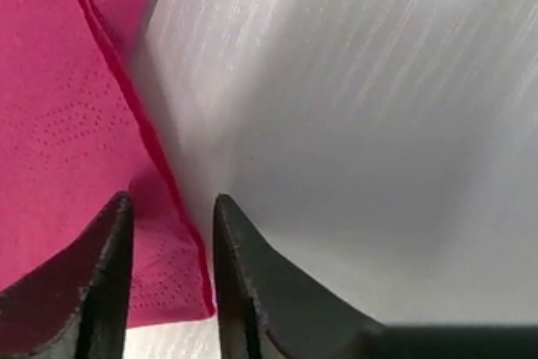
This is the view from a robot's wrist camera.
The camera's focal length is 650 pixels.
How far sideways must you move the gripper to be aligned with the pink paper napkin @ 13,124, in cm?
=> 3.9 cm left to line up with the pink paper napkin @ 13,124.
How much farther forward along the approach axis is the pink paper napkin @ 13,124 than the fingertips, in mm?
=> 21 mm along the approach axis.
